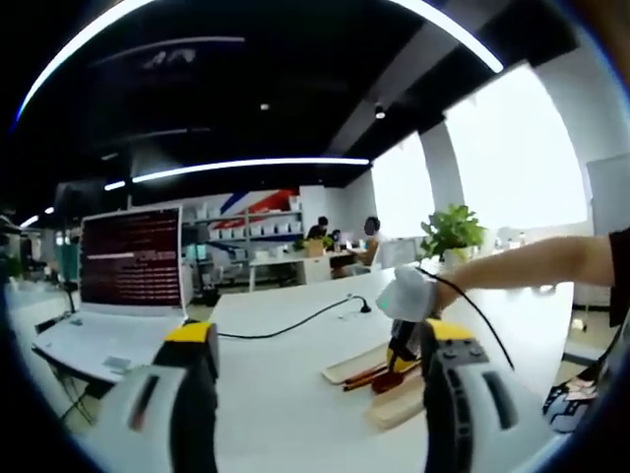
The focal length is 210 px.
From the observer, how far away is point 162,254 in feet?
1.13

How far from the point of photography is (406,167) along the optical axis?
3.43m

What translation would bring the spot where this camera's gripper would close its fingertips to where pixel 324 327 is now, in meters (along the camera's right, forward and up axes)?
(0.013, 0.426, -0.220)

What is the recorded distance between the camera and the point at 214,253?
179.01 inches

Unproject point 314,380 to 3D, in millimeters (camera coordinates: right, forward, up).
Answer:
(-11, 303, -266)

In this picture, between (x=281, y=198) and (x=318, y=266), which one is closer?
(x=318, y=266)

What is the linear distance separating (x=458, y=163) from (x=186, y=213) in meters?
5.73

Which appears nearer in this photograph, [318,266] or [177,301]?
[177,301]

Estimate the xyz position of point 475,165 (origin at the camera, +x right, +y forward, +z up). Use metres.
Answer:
(2.041, 2.021, 0.899)

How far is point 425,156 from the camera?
281.7 centimetres

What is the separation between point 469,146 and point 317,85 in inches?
85.43

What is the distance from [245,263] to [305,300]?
410.8 centimetres

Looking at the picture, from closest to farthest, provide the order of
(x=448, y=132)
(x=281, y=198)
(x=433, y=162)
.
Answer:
(x=448, y=132), (x=433, y=162), (x=281, y=198)

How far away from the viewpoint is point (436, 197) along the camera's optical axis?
107.93 inches

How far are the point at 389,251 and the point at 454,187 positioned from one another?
1.34 m

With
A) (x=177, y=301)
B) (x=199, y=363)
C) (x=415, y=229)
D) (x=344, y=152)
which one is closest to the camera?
(x=199, y=363)

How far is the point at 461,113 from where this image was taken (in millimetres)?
2012

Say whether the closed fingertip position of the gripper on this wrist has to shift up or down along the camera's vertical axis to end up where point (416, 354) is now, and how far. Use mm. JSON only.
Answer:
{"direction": "down", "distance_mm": 143}

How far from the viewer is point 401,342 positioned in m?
0.29

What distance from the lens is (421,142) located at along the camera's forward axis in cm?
283.2

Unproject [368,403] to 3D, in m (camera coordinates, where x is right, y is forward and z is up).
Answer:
(0.072, 0.224, -0.255)

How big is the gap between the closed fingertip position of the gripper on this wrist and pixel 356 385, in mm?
261

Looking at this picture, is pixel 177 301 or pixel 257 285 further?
pixel 257 285

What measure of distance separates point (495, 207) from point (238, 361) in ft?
9.26

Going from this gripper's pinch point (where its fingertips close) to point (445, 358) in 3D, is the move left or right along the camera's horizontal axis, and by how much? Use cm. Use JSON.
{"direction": "right", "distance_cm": 5.5}

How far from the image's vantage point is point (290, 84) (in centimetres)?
206.0

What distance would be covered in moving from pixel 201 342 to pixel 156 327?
0.32 metres
